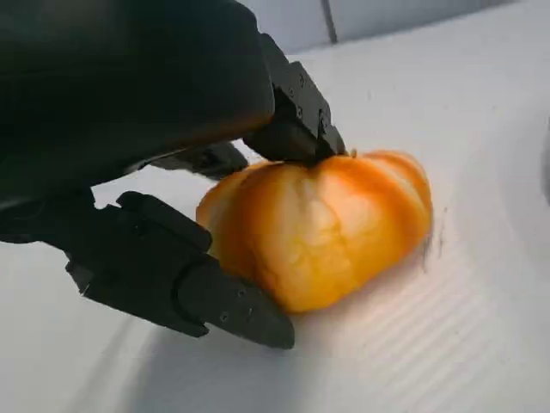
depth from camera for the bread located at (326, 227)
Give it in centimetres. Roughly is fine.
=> 12 centimetres.
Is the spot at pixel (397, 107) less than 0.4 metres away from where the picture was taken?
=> Yes.
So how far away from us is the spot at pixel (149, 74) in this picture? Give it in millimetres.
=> 62 millimetres.
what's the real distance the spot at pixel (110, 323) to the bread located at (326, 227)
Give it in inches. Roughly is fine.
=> 6 inches.
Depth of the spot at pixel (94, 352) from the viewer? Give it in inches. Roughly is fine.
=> 7 inches.
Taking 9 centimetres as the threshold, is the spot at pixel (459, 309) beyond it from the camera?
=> Yes.
